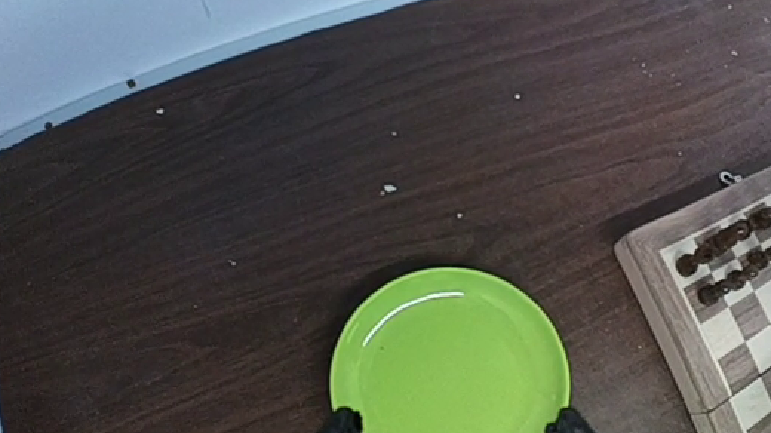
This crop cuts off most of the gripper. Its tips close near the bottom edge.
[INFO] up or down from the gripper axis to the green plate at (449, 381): down
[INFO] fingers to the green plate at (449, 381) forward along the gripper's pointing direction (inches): 6.2
